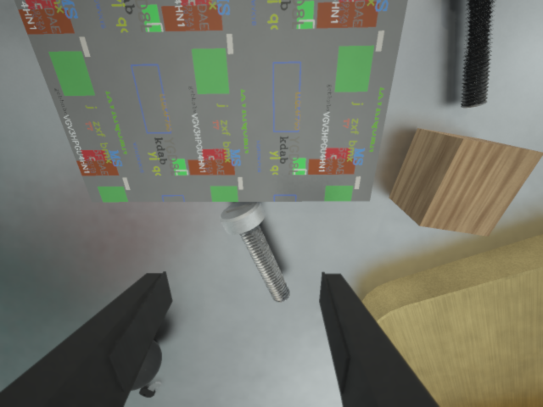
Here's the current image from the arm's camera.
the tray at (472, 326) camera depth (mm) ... 222
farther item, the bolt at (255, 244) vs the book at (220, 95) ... bolt
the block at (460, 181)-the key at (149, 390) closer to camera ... block
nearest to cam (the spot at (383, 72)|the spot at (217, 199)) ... spot at (383, 72)
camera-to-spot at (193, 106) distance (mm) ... 128
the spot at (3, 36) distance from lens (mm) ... 131
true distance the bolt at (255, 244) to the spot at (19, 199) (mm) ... 186
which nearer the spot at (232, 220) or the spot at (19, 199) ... spot at (232, 220)
